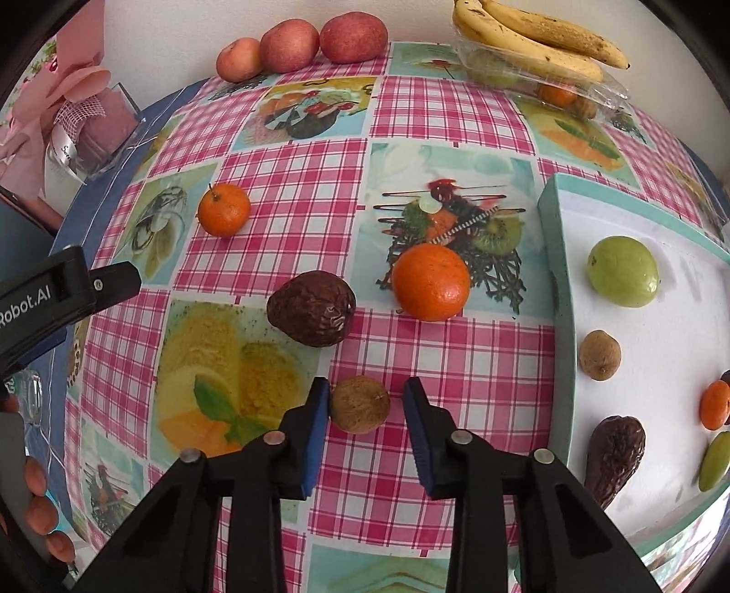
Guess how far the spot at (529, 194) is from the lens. 0.147 m.
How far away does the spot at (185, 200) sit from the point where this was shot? 0.187 m.
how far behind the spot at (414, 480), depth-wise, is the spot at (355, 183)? 0.049 m.
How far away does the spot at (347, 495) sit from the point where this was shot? 0.117 m.
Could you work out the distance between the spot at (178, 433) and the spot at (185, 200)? 0.181 m.
